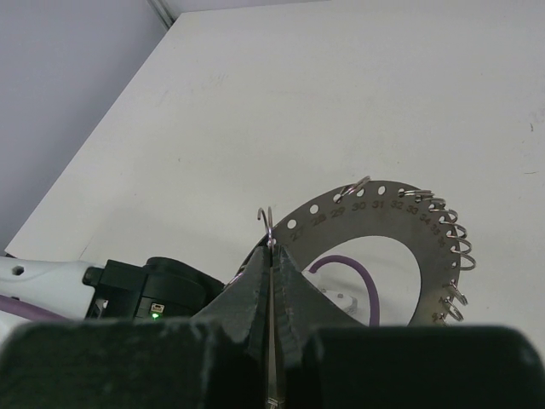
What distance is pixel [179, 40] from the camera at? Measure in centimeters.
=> About 89.4 cm.
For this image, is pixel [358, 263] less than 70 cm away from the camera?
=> Yes.
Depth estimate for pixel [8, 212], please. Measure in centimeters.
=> About 76.6 cm.
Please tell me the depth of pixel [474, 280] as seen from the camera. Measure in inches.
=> About 15.4 in.
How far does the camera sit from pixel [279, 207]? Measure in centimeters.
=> About 52.9 cm.
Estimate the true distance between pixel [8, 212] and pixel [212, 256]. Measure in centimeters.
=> About 52.7 cm.
